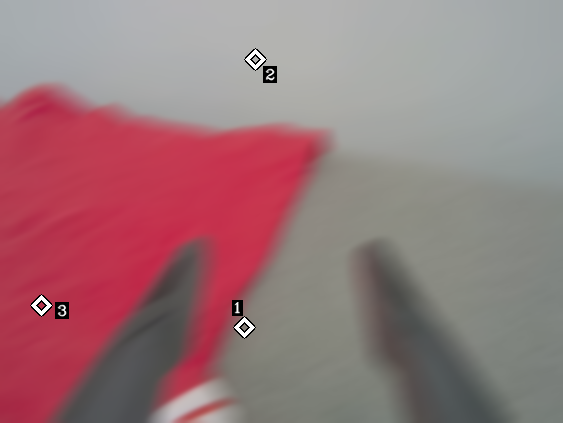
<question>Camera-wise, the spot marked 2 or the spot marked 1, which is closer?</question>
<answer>That's the spot marked 1.</answer>
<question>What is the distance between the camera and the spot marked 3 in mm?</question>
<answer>Its depth is about 229 millimeters.</answer>
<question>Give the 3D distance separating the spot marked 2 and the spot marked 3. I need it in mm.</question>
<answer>Estimated: 419 millimeters.</answer>
